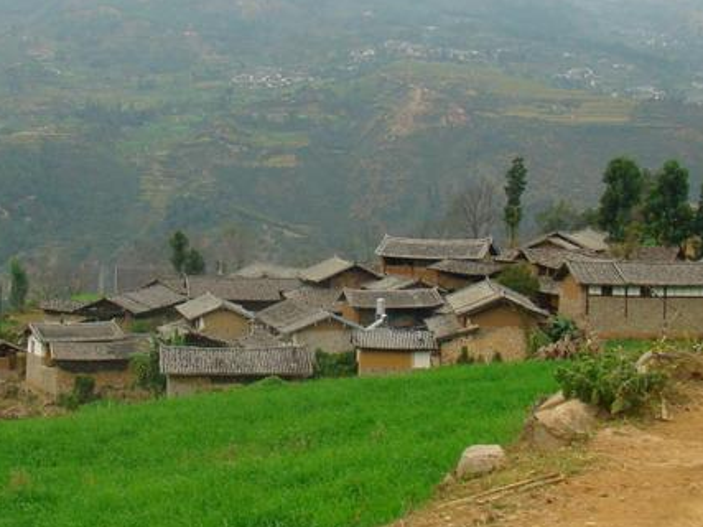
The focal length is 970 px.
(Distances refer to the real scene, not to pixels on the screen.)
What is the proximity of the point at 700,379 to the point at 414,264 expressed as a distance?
45.4m

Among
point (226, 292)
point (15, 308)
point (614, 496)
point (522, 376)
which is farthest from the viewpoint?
point (15, 308)

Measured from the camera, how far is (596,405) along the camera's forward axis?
500 inches

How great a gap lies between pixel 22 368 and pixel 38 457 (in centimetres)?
3219

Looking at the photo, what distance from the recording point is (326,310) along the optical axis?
1931 inches

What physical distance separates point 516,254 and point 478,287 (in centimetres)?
1229

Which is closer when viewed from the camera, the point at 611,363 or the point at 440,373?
the point at 611,363

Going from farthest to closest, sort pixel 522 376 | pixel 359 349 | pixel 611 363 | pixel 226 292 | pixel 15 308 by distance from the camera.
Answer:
pixel 15 308 → pixel 226 292 → pixel 359 349 → pixel 522 376 → pixel 611 363

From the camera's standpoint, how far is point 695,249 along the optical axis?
52.4 meters

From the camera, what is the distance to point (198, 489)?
15368 mm

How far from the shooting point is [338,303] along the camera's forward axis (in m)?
52.8

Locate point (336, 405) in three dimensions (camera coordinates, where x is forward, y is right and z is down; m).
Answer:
(24.67, -0.39, 3.63)

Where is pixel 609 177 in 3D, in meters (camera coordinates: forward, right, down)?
(54.35, 14.26, -4.76)

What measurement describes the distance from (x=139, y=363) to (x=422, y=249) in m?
23.2

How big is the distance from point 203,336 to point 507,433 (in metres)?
33.7

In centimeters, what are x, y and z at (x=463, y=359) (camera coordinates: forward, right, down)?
(3914, 447, 388)

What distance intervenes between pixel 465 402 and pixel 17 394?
98.4 feet

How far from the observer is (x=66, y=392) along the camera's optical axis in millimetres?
43283

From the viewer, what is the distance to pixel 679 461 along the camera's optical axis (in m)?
10.8

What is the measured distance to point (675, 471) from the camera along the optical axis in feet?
34.3

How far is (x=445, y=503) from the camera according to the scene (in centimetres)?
1030

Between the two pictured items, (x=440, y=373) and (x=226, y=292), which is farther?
(x=226, y=292)

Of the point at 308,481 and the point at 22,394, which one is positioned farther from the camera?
the point at 22,394
